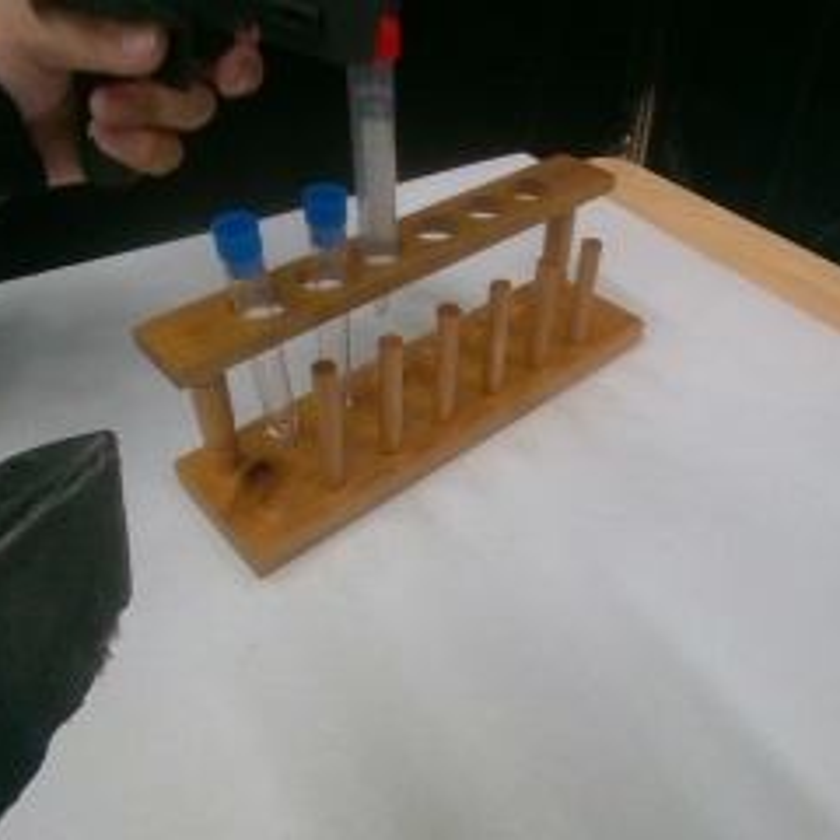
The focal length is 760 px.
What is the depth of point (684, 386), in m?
0.38
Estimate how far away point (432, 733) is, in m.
0.25
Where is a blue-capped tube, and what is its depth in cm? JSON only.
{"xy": [232, 229], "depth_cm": 25.7}
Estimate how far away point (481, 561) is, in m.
0.30
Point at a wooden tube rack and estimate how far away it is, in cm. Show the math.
Location: (484, 365)
Edges: (182, 456), (591, 291)
Span in pixels = √((591 - 182)² + (456 - 291)²) = 441 px
Physical span ≈ 20.3 cm
Distance from the camera = focal length × physical span / span in pixels = 760 × 20.3 / 441 = 35.0 cm
